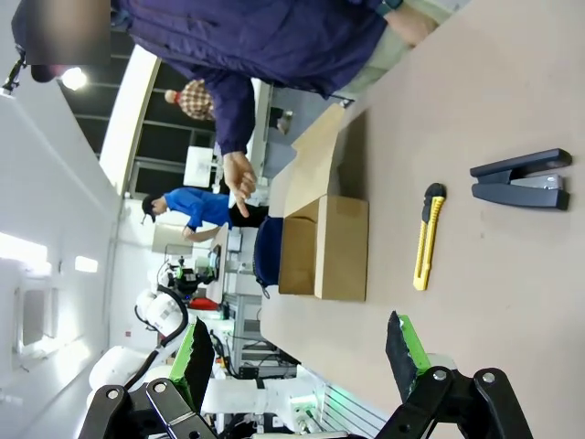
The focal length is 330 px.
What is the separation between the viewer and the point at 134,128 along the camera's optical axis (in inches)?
237.08

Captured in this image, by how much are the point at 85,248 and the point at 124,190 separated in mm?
2265

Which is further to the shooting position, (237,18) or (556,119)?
(237,18)

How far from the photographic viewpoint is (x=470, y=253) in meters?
0.359

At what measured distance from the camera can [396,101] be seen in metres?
0.539

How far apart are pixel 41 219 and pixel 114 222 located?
3.313m

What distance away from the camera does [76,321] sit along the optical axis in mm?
3521

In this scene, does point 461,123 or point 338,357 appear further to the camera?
point 338,357

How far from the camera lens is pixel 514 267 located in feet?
0.965

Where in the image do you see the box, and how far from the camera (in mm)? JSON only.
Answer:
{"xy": [324, 248], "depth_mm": 557}

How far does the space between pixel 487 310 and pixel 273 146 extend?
4696 mm

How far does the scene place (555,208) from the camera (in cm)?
23.2

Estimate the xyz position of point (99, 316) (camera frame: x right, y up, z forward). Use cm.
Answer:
(-319.0, -147.3, 472.0)

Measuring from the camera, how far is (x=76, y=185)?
332.7 cm

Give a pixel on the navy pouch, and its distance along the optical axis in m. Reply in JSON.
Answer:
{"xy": [267, 251], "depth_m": 0.975}

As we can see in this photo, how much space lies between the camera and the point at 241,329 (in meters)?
2.324

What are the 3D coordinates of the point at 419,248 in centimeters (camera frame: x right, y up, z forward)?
(17.6, -2.9, 44.1)

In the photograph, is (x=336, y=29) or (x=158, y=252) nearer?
(x=336, y=29)

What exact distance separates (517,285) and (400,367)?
246 mm
